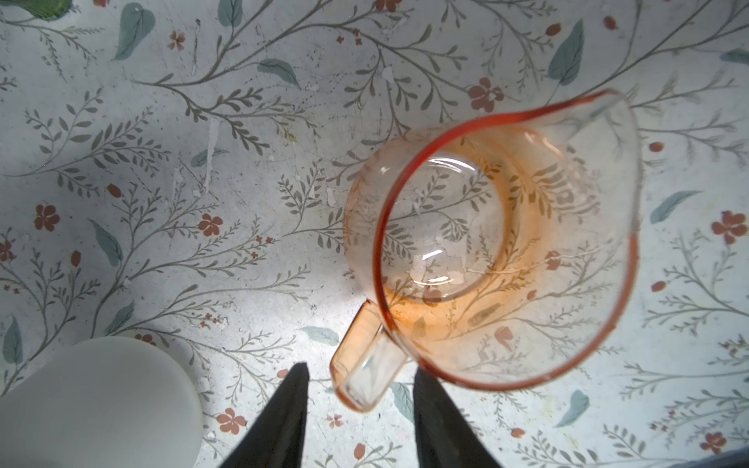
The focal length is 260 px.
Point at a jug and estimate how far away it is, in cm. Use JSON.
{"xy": [490, 218], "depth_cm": 15.9}
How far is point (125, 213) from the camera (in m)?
0.16
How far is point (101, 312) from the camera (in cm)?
17.1
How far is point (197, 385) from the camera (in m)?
0.17
